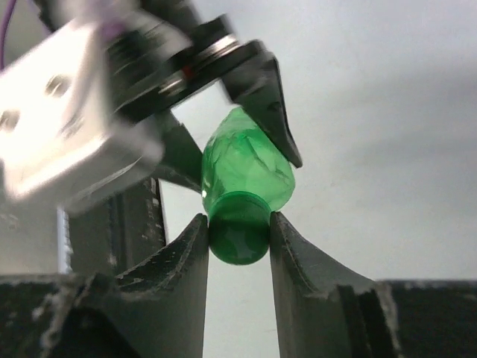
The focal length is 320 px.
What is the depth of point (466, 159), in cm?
40.8
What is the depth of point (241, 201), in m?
0.141
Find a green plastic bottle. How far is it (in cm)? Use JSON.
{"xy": [239, 154], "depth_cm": 18.2}
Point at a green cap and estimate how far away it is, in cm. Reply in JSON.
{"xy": [239, 212], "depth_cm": 13.8}
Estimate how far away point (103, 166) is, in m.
0.091
